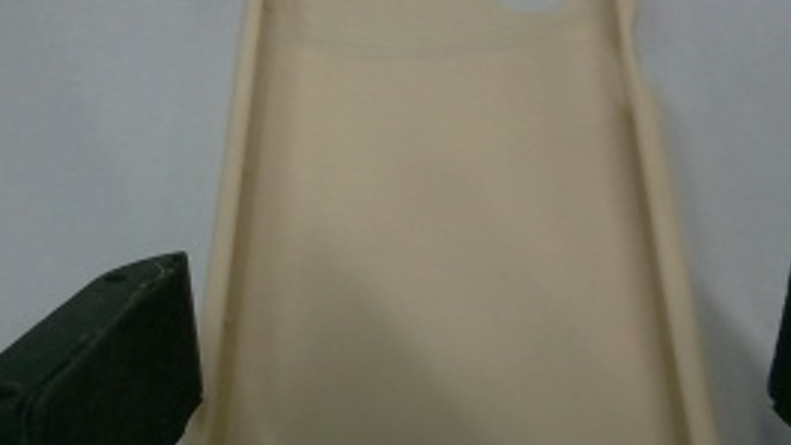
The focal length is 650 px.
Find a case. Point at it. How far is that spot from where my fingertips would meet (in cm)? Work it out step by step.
Where the fingertips would meet: pixel (476, 276), depth: about 11.2 cm
Case: pixel (452, 285), depth: about 11.8 cm
Forward = object depth - fingertip depth = 11.8 - 11.2 = 0.6 cm
Right of the fingertips: about -0.4 cm
Down from the fingertips: about 0.2 cm
Distance = sqrt(forward^2 + right^2 + down^2) = sqrt(0.6^2 + (-0.4)^2 + 0.2^2) = 0.7 cm
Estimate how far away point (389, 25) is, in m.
0.144
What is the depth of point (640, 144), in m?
0.125
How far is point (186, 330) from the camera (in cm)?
8.6
